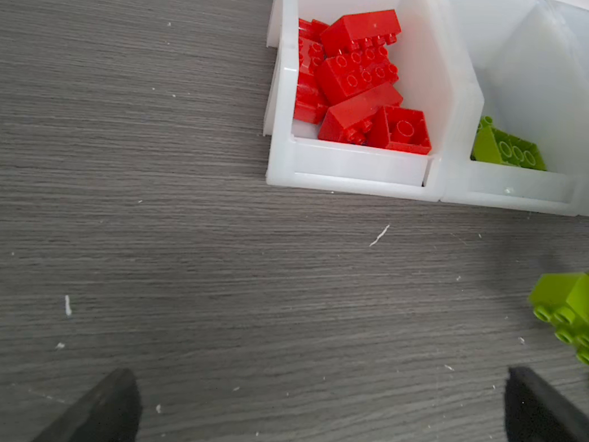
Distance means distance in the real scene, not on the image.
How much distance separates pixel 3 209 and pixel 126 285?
0.263 ft

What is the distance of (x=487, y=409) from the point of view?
23.1 centimetres

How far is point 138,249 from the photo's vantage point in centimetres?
22.7

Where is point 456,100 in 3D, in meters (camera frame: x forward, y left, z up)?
(0.226, -0.102, 0.071)

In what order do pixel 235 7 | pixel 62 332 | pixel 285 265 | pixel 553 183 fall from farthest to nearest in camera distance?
pixel 235 7 → pixel 553 183 → pixel 285 265 → pixel 62 332

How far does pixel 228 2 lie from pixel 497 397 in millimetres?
357

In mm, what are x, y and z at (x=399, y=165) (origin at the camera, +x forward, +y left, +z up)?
(240, -69, 34)

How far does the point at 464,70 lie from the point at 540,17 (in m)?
0.144

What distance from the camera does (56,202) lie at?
0.228 meters

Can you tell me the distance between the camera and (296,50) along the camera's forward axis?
0.210 metres

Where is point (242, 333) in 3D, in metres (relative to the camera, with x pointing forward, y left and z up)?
(0.220, 0.027, -0.057)

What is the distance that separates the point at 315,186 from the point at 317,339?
0.277 ft

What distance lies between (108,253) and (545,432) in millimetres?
212

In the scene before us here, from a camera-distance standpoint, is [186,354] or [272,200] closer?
[186,354]

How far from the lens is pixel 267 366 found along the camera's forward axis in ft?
0.710

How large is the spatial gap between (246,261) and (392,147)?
116mm

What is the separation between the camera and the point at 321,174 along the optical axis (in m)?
0.234

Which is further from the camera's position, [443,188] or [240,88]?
[240,88]

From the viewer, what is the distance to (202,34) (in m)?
0.311

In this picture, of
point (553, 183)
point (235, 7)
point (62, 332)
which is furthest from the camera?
point (235, 7)

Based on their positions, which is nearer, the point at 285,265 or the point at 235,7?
the point at 285,265

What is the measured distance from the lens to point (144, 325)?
0.212 meters

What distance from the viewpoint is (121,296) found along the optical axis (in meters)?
0.215
